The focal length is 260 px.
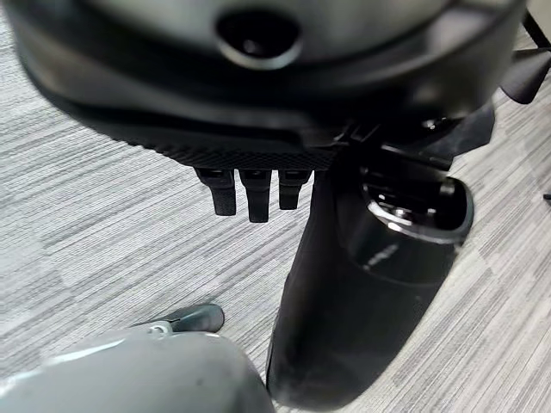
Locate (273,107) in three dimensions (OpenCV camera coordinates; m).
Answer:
(-0.003, -0.023, 0.055)

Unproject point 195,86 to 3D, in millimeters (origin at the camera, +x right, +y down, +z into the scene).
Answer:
(-18, -25, 50)

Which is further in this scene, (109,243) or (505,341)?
(505,341)

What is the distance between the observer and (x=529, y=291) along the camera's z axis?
0.910 meters

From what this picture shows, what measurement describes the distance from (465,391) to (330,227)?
3.190 ft

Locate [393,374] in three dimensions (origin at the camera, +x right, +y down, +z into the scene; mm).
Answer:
(279, 418, 694)

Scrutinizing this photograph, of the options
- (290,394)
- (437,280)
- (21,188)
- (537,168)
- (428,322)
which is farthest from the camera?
(537,168)

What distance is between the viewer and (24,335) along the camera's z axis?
1.499 feet

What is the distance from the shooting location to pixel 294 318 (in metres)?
0.089

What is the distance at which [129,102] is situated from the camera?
0.051 meters

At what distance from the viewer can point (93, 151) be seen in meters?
0.527

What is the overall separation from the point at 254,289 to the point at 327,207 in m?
0.537

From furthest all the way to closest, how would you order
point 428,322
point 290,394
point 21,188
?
1. point 428,322
2. point 21,188
3. point 290,394

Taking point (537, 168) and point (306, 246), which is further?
point (537, 168)

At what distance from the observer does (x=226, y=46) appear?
0.148ft

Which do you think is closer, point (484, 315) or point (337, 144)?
point (337, 144)

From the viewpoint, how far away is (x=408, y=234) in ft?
0.205

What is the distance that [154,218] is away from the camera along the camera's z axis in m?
0.543

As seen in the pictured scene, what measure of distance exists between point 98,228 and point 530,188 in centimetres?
142.7

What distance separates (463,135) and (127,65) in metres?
0.074

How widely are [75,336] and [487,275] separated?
1123 mm

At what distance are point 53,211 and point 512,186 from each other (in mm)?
1399

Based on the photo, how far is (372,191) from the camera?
6.8 cm
